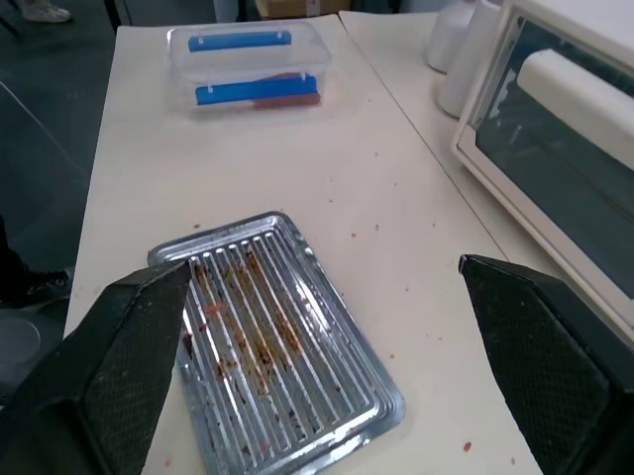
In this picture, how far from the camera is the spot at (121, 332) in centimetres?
6.5 cm
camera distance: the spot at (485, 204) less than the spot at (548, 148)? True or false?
false
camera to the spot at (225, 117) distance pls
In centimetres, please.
48.8 cm
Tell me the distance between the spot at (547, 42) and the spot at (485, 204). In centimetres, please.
16.0 cm
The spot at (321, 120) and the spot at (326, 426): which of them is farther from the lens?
the spot at (321, 120)
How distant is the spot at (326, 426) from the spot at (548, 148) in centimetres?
31.3 cm
